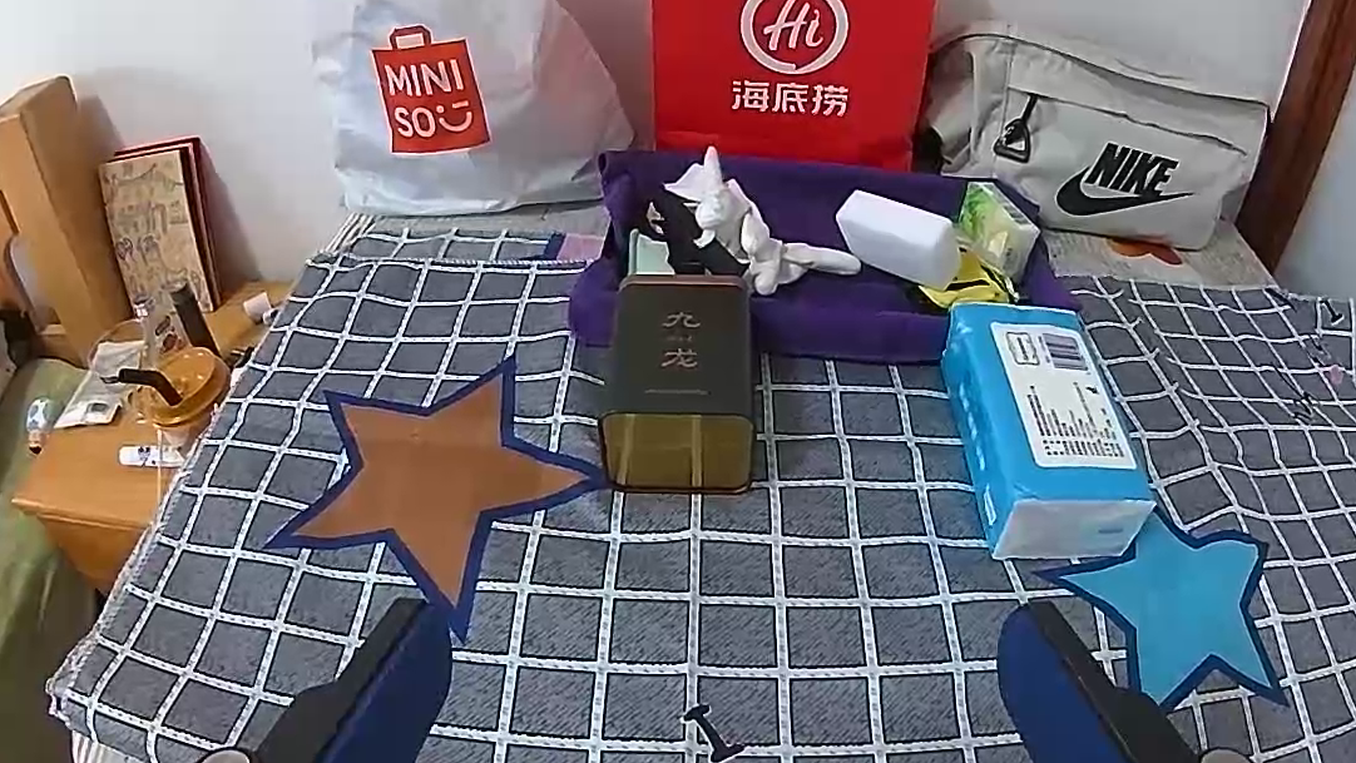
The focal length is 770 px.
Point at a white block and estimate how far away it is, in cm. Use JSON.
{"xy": [907, 241], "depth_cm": 49.2}
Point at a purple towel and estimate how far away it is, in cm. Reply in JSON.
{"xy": [872, 315], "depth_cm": 48.9}
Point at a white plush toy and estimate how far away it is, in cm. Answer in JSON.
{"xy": [726, 212], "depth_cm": 52.1}
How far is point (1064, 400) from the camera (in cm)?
40.8
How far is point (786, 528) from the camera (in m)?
0.41
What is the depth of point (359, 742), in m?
0.08
